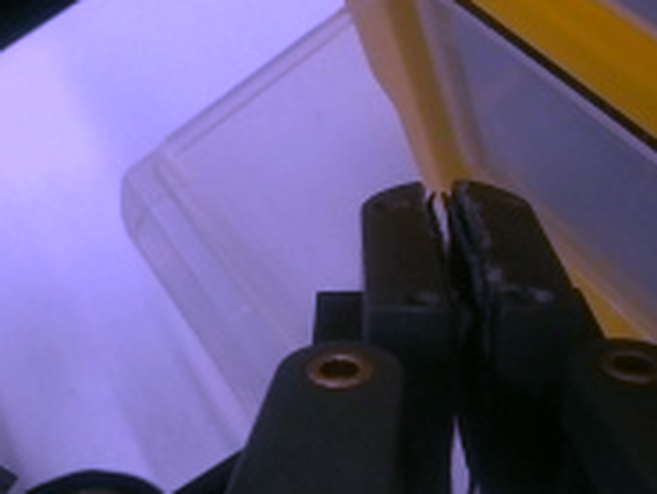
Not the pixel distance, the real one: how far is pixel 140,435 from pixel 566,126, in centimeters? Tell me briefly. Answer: Straight line: 16.7 cm.
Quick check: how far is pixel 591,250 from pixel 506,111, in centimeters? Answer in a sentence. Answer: They're about 4.1 cm apart.
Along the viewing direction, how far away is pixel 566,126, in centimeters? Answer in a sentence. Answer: Its depth is about 15.1 cm.
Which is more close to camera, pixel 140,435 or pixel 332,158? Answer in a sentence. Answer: Pixel 332,158 sits closer.
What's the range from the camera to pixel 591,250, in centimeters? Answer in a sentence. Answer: It's roughly 18.5 cm from the lens.
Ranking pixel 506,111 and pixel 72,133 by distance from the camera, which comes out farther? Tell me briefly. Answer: pixel 72,133
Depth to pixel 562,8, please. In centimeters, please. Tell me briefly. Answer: 12.5 cm or so.
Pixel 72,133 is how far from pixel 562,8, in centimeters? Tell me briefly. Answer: Just about 24.8 cm.
